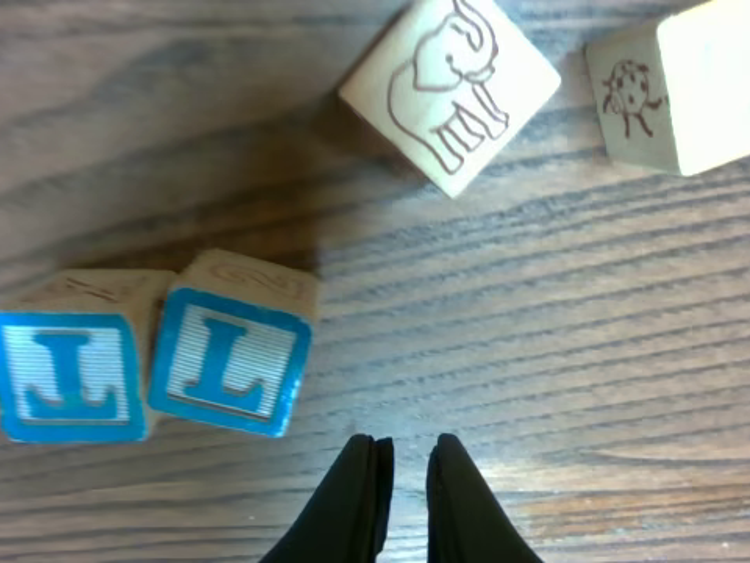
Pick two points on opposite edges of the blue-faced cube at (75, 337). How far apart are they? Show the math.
Actual span ≈ 3.9 cm
Endpoints: (75, 271), (75, 441)
Span in the image = 441 − 271 = 170 px
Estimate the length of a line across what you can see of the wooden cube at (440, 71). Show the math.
Actual span ≈ 2.9 cm
Endpoints: (393, 28), (512, 137)
Span in the image = √((512 − 393)² + (137 − 28)²) = 161 px
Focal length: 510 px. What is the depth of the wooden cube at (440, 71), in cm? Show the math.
Distance = focal length × actual span ÷ span in the image = 510 × 2.9 ÷ 161 = 9.2 cm
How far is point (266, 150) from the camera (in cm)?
12.3
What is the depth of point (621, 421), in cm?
15.5
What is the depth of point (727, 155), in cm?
10.1
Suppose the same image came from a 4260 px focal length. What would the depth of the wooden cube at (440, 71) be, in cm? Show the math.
Distance = focal length × actual span ÷ span in the image = 4260 × 2.9 ÷ 161 = 76.7 cm
